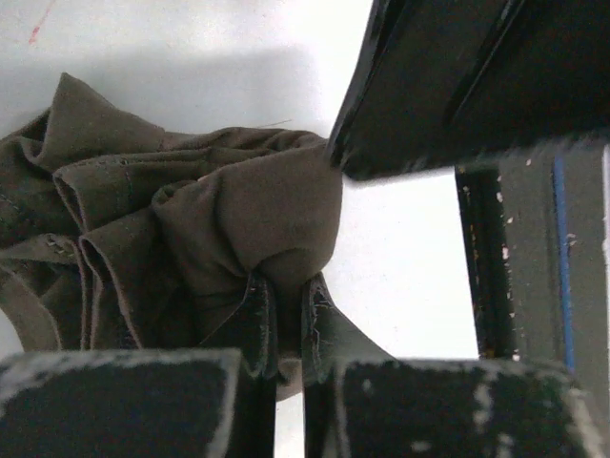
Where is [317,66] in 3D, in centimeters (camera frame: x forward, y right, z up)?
(17.3, 0.5, 6.8)

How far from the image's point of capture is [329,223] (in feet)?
0.420

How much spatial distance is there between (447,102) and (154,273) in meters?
0.088

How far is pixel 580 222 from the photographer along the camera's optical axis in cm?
29.4

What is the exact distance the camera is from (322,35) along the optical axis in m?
0.172

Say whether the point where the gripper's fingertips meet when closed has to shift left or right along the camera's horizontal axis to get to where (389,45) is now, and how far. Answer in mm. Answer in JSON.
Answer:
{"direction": "right", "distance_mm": 22}

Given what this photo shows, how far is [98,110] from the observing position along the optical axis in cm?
12.2

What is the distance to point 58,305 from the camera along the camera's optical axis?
4.31 inches

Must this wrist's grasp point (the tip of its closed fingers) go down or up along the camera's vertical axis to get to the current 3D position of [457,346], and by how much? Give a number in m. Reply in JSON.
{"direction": "down", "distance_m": 0.051}

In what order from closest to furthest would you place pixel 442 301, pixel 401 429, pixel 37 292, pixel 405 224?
pixel 401 429, pixel 37 292, pixel 405 224, pixel 442 301

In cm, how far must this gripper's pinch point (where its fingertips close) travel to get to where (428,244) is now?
10.0

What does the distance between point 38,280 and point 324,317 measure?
0.259ft

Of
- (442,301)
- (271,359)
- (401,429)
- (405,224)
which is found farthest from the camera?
(442,301)

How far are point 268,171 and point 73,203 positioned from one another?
0.177 ft

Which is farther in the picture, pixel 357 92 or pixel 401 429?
pixel 357 92

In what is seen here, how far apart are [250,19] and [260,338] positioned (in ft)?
0.406

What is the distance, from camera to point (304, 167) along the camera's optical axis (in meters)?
0.118

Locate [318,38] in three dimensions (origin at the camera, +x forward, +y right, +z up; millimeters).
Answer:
(171, 6, 80)

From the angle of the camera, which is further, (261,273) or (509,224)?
(509,224)

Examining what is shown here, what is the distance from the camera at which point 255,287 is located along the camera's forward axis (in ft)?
0.401

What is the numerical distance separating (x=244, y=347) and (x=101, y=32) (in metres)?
0.112

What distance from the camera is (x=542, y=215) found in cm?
27.0

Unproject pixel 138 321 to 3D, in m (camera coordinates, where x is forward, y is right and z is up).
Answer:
(0.109, -0.045, -0.025)

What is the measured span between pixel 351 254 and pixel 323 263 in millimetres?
61

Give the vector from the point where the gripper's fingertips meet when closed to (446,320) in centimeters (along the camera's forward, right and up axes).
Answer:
(8.7, 8.5, -3.3)

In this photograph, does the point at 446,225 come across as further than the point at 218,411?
Yes

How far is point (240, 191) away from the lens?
11.8 centimetres
